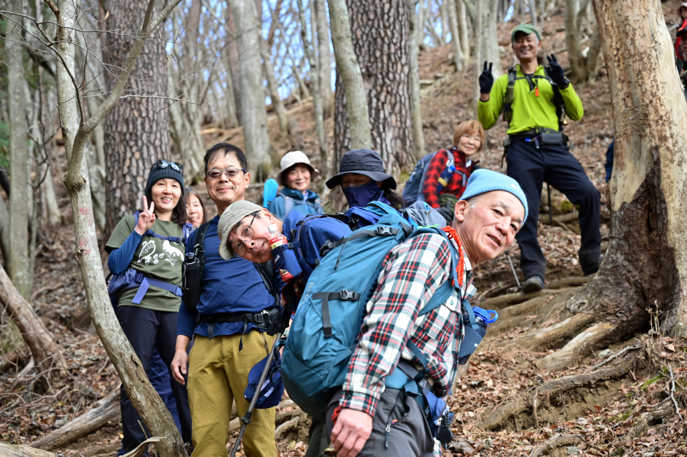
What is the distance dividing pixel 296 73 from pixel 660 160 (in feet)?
73.9

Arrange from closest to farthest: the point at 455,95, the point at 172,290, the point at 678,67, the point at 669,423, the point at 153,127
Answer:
the point at 669,423
the point at 172,290
the point at 678,67
the point at 153,127
the point at 455,95

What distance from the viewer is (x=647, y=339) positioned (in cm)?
410

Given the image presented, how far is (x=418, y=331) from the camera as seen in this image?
208 cm

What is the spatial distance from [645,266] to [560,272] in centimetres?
187

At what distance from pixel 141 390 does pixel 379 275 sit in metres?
2.24

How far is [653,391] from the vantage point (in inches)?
148

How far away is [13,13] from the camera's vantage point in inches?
114

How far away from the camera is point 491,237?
2.27m

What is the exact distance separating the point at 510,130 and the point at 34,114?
9484 millimetres

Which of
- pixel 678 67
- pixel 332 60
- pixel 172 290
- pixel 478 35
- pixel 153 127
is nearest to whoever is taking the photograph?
pixel 172 290

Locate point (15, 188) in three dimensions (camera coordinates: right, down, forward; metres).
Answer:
(-5.25, -0.64, 8.49)

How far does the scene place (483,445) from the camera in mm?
3836

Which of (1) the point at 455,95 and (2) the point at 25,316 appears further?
(1) the point at 455,95

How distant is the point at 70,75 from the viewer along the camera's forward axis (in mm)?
3334

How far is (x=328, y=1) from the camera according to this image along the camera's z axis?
5.85m

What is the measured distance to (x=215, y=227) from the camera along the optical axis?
3.51 m

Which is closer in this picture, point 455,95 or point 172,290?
point 172,290

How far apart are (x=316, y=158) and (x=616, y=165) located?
1079 centimetres

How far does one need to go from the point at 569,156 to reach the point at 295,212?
3869 mm

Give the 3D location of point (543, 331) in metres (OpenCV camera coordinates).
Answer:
(1.81, 0.93, 4.81)

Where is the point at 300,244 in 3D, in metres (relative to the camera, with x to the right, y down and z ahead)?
(-0.22, 0.08, 2.74)

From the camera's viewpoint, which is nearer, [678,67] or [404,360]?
[404,360]
